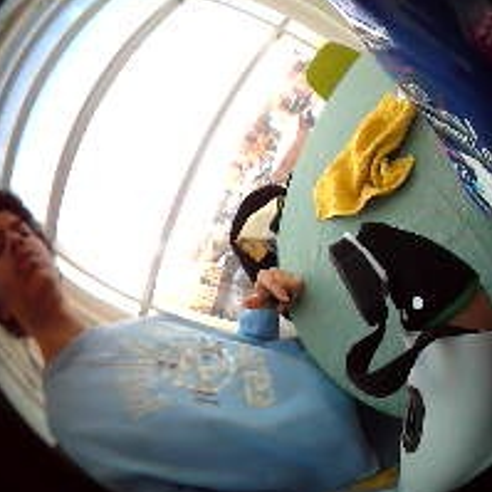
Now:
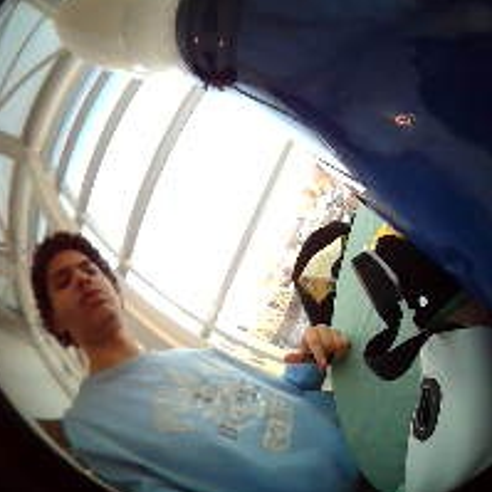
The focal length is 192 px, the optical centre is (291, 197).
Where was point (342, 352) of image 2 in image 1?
[298, 292]
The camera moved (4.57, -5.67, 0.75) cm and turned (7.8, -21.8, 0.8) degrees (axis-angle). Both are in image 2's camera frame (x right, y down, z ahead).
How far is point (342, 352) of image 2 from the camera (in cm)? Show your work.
Match in image 1: (298, 292)
Lens distortion: too large to triangulate
Depth ~ 29.9 cm
